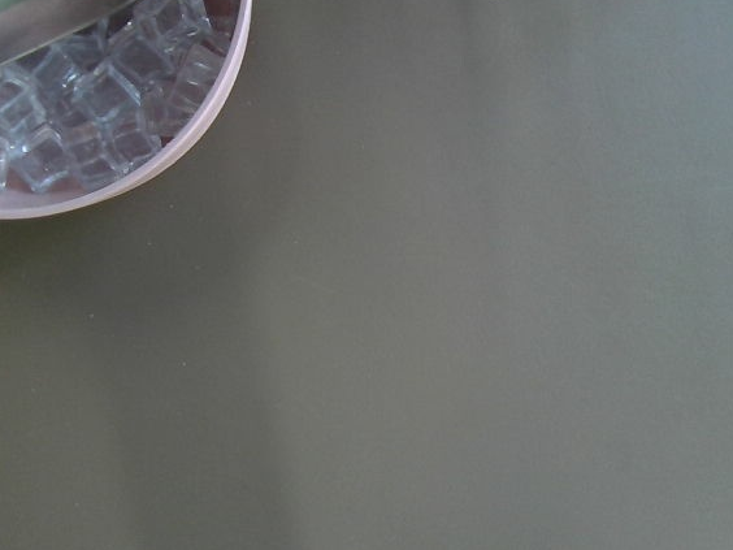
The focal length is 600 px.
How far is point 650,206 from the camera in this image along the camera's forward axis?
0.34 metres

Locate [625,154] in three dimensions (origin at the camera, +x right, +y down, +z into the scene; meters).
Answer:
(0.146, -0.068, 0.339)

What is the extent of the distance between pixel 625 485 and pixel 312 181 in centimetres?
25.1

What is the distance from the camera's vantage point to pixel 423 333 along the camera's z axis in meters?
0.34

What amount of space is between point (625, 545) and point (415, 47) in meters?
0.31

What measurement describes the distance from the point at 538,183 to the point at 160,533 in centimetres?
29.4

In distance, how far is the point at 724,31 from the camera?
0.34 metres

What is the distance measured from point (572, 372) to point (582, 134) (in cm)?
13.5

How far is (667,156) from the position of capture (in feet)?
1.11

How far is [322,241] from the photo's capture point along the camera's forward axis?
13.35 inches

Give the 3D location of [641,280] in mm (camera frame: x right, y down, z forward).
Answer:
(156, 3, 342)

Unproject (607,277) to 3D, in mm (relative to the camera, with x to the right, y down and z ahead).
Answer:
(137, 1, 342)

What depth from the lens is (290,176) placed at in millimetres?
337

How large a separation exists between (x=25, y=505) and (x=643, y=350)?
1.199ft

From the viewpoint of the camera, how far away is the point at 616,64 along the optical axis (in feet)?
1.10

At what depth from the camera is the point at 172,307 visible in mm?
340

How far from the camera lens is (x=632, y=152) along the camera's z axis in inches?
13.33

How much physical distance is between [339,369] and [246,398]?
5.6cm
